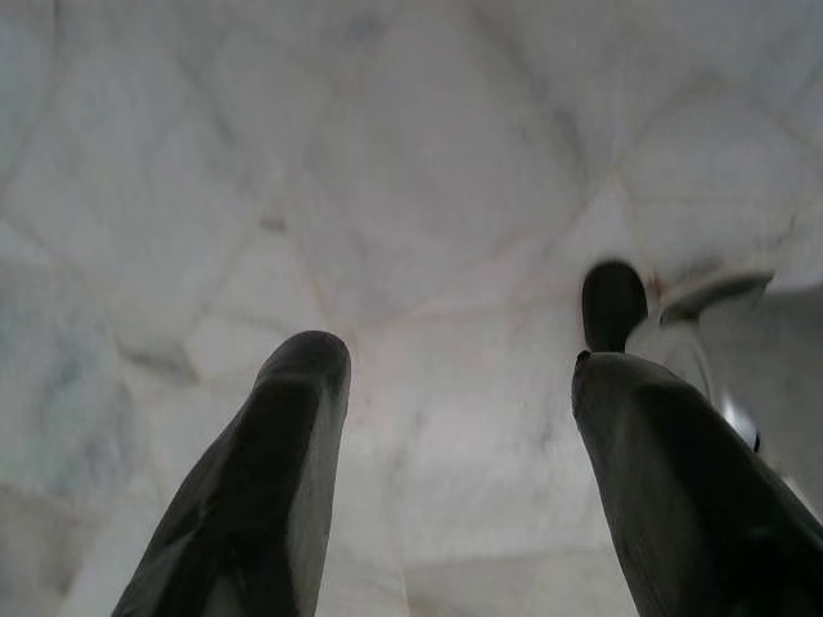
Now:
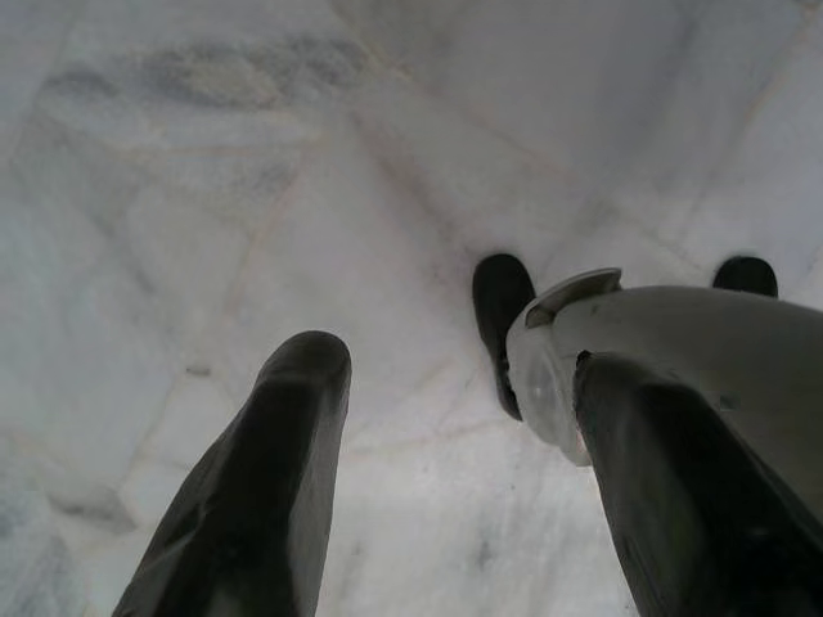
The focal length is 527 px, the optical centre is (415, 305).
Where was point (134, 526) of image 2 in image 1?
[196, 380]
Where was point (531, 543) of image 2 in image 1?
hidden
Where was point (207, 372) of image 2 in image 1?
[281, 225]
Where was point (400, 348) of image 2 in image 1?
[479, 212]
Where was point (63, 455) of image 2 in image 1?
[133, 303]
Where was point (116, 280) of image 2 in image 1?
[198, 127]
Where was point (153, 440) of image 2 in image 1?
[221, 293]
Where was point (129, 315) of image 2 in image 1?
[208, 163]
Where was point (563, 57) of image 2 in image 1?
out of view
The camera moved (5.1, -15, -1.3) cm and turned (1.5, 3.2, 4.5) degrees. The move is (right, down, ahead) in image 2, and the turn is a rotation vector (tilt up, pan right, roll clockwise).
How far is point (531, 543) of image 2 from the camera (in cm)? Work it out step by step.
In image 1: hidden, so can't triangulate
Depth by eye: about 64.9 cm
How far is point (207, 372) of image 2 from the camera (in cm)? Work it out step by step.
In image 1: (281, 225)
Lens distortion: small
With the camera's turn undone = (281, 225) rotated by (-1.5, -3.2, -4.5) degrees = (244, 250)
Parallax in y = 250 - 372 = -122 px
Pixels from centre = 250 - 305 = -55 px
Depth = (focal length * move down - pixels from centre * move ahead) / parallax = (527 * (-15) - (-55) * (-1.3)) / (-122) = (-7905 - 71.5) / (-122) = -7976.5 / (-122) = 65.4 cm
